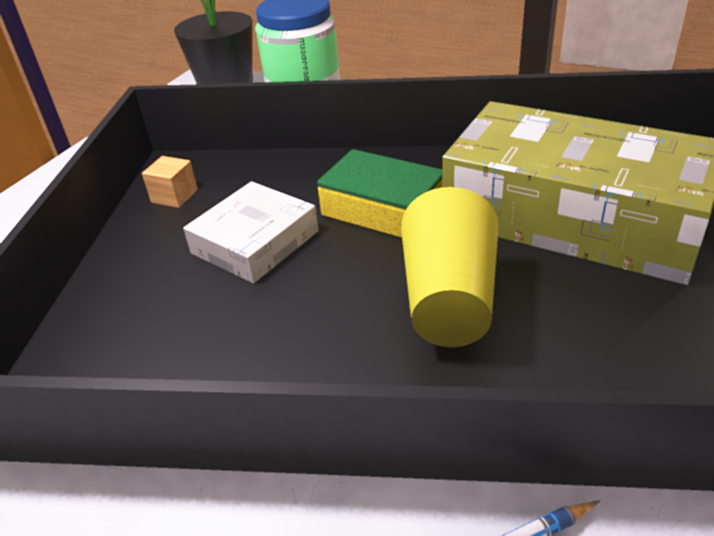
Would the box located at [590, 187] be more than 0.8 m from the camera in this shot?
nope
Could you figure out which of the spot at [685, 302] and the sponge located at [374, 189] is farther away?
sponge located at [374, 189]
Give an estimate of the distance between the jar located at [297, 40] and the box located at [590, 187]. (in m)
0.343
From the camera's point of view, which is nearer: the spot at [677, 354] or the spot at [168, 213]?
spot at [677, 354]
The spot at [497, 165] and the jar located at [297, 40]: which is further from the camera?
jar located at [297, 40]
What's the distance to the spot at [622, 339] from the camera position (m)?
0.466
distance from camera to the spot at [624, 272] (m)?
0.519
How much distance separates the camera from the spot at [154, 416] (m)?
0.381
